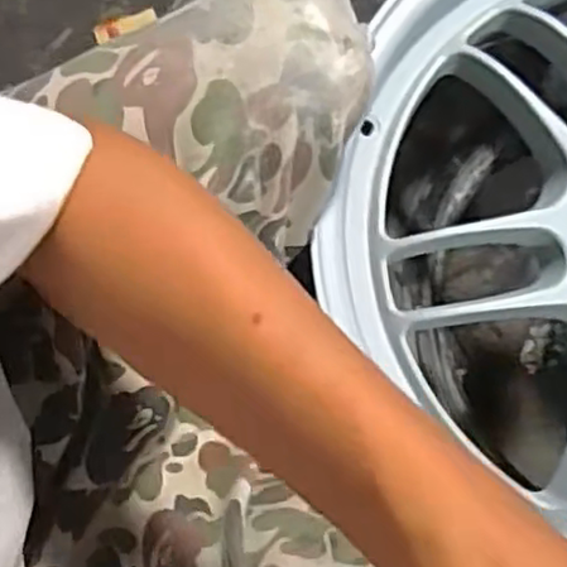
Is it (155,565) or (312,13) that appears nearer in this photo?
(312,13)

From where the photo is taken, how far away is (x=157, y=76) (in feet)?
1.339

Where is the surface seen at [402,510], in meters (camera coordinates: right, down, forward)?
(0.027, 0.053, 0.202)

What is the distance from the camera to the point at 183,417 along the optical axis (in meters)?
0.507

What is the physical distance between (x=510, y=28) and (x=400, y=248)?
0.561 feet

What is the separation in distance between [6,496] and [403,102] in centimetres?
35.1

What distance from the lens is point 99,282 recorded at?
0.288 metres

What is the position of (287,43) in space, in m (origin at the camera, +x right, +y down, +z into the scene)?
(0.002, -0.119, 0.405)

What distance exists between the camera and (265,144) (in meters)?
0.417

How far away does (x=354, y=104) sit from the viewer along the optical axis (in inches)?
16.81

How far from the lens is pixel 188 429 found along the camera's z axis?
50.6 centimetres

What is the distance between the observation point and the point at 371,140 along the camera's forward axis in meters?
0.547

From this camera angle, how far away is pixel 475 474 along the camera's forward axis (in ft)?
0.698

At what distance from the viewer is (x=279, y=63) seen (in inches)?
15.93

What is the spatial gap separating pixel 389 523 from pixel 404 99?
0.397 metres

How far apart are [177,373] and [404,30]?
343 millimetres

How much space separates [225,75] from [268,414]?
220 millimetres

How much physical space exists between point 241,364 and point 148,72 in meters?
0.219

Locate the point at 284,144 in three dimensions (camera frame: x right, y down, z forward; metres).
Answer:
(0.000, -0.071, 0.418)
